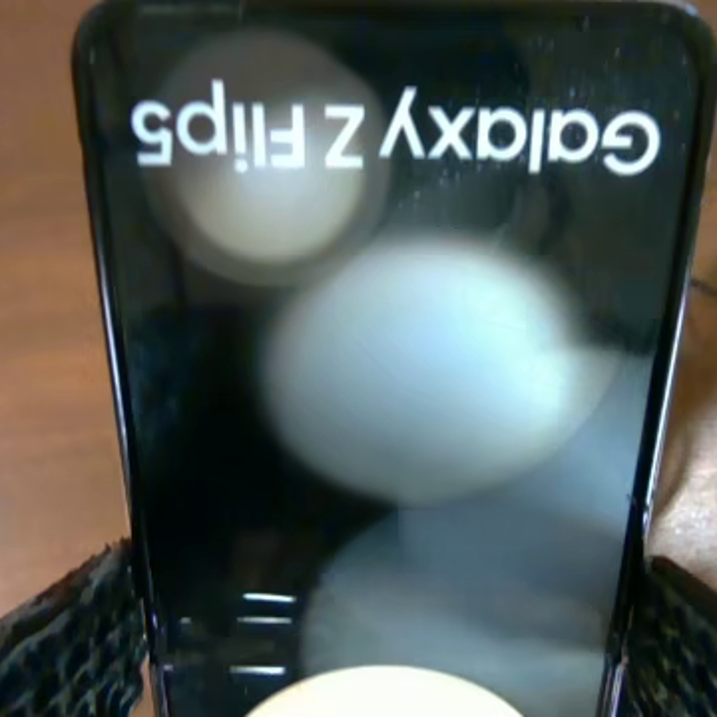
How far vertically does the phone near (395, 178) sit from the gripper's forward line, in the gripper's own frame? A rough figure will do.

6 centimetres up.

If I'm looking through this camera, how far away is the phone near (395, 178)? A rough figure will do.

Approximately 7 centimetres.

